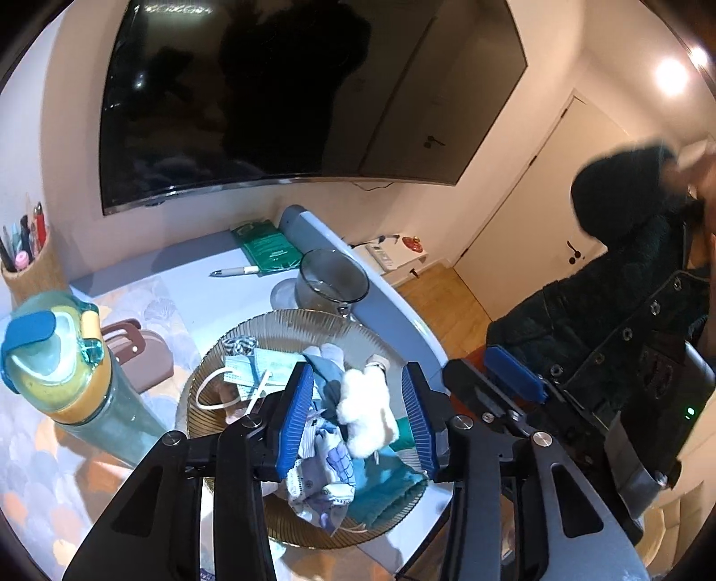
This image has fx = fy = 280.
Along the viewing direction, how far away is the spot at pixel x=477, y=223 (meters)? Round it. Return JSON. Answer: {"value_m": 2.0}
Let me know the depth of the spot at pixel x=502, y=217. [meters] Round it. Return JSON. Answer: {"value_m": 2.0}
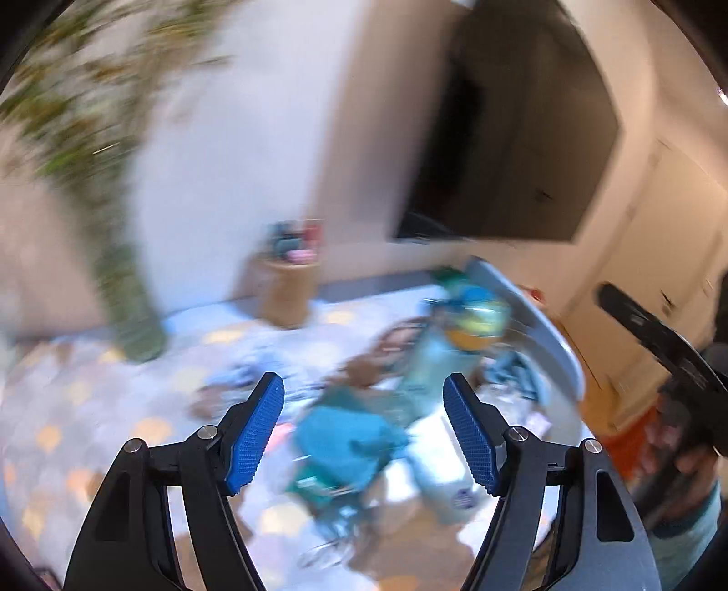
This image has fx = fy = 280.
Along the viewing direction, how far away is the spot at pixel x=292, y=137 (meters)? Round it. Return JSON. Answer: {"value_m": 0.3}
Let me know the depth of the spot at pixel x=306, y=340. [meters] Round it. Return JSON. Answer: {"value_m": 0.4}
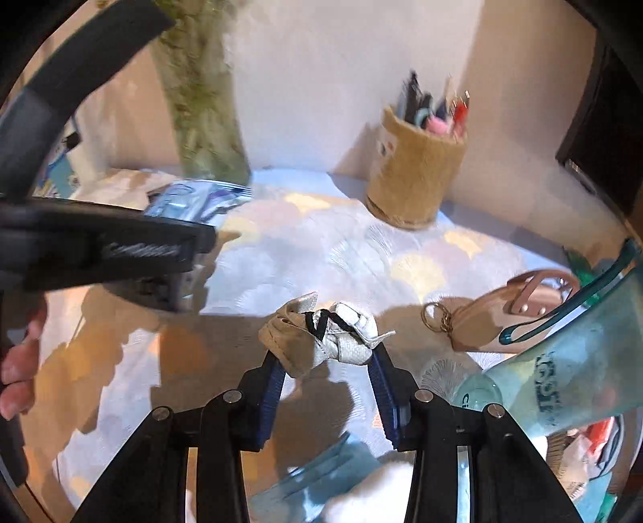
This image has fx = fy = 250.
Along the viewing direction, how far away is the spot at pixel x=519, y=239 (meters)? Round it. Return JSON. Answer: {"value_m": 0.3}
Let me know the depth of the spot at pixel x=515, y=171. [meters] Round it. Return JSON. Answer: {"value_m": 0.2}
